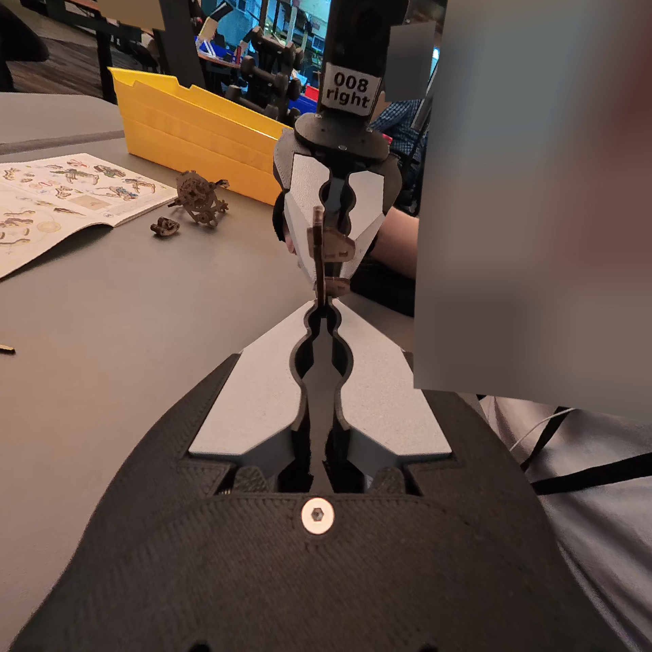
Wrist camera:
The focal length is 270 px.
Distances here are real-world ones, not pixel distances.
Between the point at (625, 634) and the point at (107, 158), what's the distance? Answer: 72.3 cm
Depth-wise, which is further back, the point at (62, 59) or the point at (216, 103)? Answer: the point at (62, 59)
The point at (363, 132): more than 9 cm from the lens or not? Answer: yes
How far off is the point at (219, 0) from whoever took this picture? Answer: 492.0 cm
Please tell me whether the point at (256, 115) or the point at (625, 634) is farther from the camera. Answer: the point at (256, 115)
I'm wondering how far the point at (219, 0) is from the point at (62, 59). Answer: 314.4 cm
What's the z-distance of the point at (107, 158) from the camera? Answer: 40.3 cm
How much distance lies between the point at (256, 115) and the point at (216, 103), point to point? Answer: 7.9 cm
